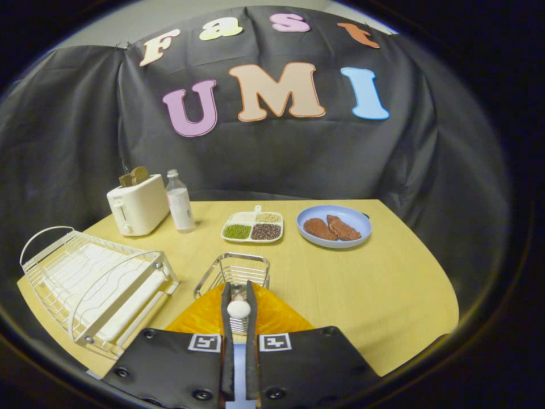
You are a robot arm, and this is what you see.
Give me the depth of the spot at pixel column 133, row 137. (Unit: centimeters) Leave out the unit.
76.5
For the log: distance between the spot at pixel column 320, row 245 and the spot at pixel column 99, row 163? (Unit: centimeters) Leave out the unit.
112.6
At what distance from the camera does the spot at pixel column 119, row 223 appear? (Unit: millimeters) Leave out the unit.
421
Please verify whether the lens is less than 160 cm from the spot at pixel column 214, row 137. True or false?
true
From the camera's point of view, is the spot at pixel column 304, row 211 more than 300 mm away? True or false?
true
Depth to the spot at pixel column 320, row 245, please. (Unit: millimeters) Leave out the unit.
398
